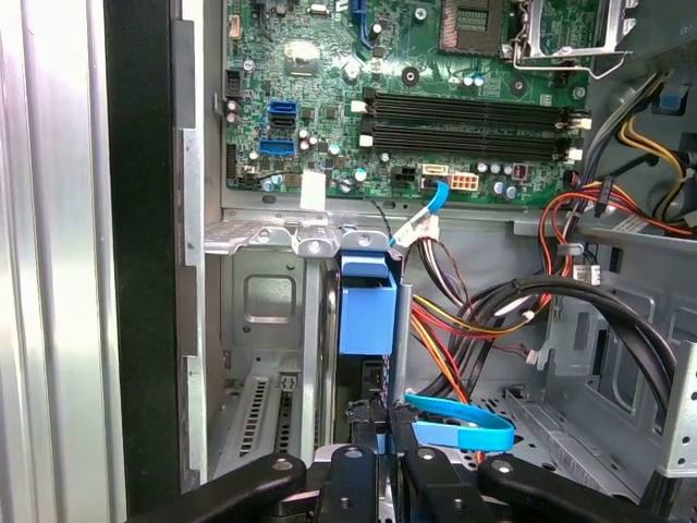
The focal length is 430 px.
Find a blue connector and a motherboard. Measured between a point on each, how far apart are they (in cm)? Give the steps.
Blue connector: pixel (272, 147), depth ≈ 28.6 cm
Motherboard: pixel (390, 98), depth ≈ 28.4 cm
Offset in the image plane ≈ 8.4 cm
Depth offset = 28.6 − 28.4 = 0.2 cm
Distance = √(offset in the image plane² + depth offset²) = √(8.4² + 0.2²) = 8.4 cm
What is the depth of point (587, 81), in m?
0.297
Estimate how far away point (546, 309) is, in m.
0.327
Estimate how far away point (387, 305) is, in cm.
16.6
